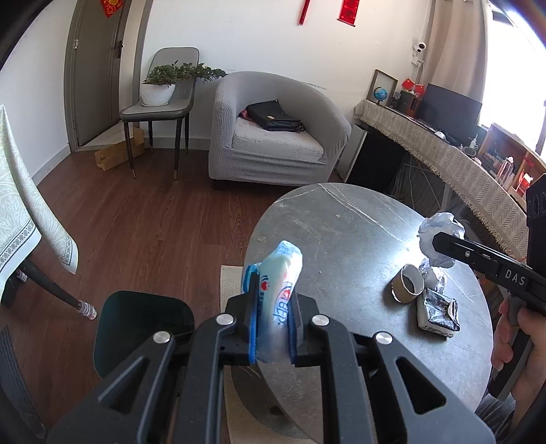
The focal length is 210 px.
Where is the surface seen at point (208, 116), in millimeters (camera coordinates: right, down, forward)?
(-459, -793, 1328)

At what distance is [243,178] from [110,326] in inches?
35.72

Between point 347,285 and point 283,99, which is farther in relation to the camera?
point 283,99

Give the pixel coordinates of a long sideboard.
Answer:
[461, 161]

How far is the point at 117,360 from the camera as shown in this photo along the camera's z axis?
1.050 feet

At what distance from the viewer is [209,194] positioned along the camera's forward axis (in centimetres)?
113.1

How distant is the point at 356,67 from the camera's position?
1166 mm

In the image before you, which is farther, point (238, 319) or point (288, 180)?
point (288, 180)

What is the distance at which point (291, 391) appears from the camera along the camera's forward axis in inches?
4.99

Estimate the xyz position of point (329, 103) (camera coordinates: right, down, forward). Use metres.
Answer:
(0.336, -0.713, 1.042)

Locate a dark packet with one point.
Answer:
[439, 313]

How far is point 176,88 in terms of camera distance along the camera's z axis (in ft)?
3.489

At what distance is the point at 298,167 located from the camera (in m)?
1.063

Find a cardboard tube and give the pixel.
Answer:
(410, 283)

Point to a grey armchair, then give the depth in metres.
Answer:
(273,137), 0.982 metres

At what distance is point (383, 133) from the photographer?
1.162 m

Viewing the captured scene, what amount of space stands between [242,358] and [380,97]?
1.814m

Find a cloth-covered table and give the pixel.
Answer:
[20,212]

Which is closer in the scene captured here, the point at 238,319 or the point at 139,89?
the point at 238,319

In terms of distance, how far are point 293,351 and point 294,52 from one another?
162.8 centimetres

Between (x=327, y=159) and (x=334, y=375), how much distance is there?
112.1 cm

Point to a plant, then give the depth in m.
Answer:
[165, 74], 0.774 m

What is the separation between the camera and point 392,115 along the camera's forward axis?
1.070 metres
